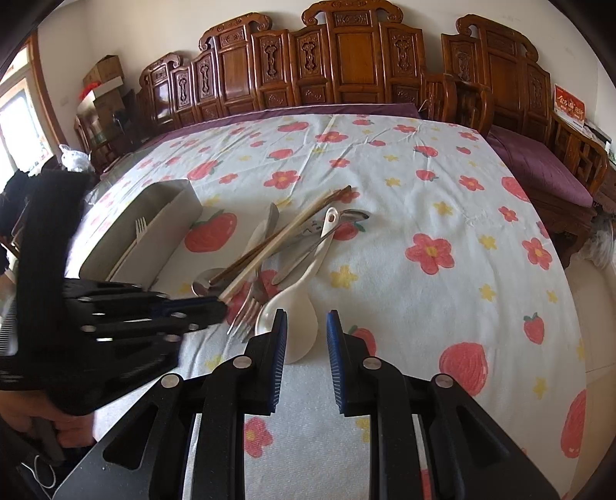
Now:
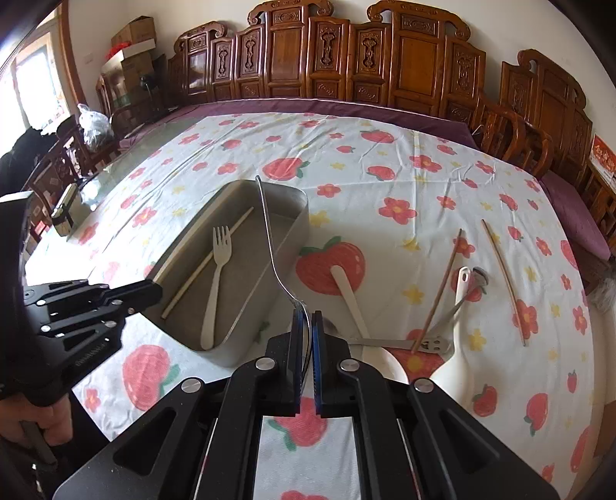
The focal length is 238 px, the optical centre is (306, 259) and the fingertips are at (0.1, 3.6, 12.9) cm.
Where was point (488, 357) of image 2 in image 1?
[360, 295]
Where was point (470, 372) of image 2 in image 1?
[320, 309]
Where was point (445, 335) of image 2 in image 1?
[298, 274]
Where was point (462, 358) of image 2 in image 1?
[297, 293]
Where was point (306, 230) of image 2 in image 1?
[198, 211]
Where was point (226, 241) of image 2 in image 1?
[144, 228]
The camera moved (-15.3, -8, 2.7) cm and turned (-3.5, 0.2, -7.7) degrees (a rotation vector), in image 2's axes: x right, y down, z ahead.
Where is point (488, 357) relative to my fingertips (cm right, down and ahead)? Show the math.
In image 1: (360, 295)
Lens distortion: too large to triangulate
Estimated depth ≈ 18.4 cm
Right of the camera ≈ 19.7 cm
Down from the camera ≈ 10.6 cm
Offset = (right, down, depth) - fingertips = (19.7, 10.6, 18.4) - (0.1, 3.6, 12.9) = (19.6, 7.0, 5.5) cm
Between the fingers? no
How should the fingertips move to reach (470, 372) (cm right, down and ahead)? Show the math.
In image 1: (320, 309)
Lens distortion: too large to triangulate
Estimated depth ≈ 16.4 cm
Right of the camera ≈ 15.3 cm
Down from the camera ≈ 10.6 cm
Offset = (right, down, depth) - fingertips = (15.3, 10.6, 16.4) - (0.1, 3.6, 12.9) = (15.2, 7.0, 3.5) cm
Between the fingers? no
